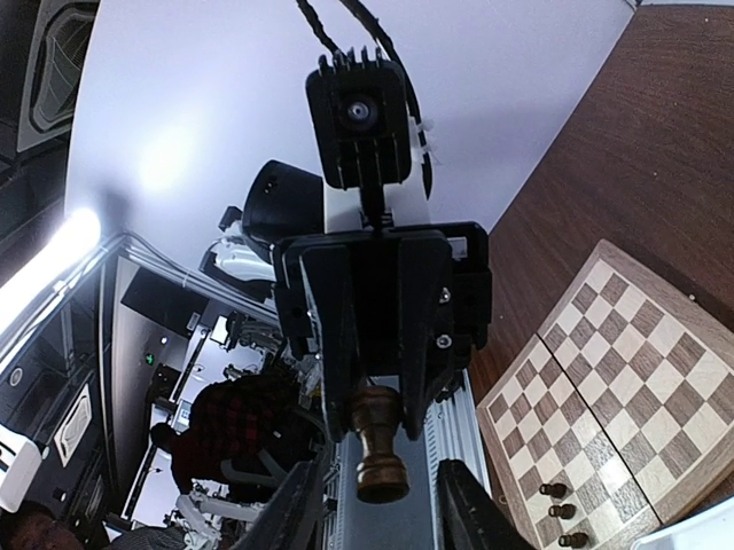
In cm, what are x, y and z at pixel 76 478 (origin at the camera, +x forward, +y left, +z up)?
(322.0, 351.8, -245.0)

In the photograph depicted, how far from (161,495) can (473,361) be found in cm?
317.7

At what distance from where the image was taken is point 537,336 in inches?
17.85

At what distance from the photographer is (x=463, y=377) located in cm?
61.0

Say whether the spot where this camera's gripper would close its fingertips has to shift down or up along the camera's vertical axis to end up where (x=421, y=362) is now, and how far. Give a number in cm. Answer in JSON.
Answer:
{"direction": "up", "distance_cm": 2.8}

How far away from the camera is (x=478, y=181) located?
725 millimetres

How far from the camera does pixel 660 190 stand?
1.199 ft

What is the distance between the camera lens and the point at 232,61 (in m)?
0.601

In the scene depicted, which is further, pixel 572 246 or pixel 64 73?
pixel 64 73

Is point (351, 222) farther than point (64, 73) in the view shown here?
No

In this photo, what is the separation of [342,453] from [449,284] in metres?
0.914

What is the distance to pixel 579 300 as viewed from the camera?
1.335 ft

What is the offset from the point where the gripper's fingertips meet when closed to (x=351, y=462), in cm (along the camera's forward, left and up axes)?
(76.6, 5.3, -40.3)

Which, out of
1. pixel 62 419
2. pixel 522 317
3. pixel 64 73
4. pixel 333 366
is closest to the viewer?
pixel 333 366

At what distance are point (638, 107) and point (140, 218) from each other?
3.212 ft

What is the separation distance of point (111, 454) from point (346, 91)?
17.962ft

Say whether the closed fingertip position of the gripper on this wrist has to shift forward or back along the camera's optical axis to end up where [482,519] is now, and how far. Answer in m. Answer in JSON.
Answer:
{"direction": "back", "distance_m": 0.029}

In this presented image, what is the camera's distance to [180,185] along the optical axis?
2.400ft

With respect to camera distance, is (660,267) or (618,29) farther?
(618,29)

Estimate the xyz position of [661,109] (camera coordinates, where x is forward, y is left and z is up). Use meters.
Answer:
(0.391, -0.387, 0.218)

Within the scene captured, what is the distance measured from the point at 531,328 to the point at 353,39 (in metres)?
0.546

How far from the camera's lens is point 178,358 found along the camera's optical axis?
448.8 centimetres

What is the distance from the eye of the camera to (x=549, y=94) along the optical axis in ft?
2.067

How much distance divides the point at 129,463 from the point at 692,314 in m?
5.870

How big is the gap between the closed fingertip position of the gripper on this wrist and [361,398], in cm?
2.4

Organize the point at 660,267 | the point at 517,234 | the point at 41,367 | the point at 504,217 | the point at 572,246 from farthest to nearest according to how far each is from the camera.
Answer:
the point at 41,367
the point at 504,217
the point at 517,234
the point at 572,246
the point at 660,267

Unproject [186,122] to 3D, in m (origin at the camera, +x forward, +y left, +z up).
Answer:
(0.661, 0.364, 0.292)
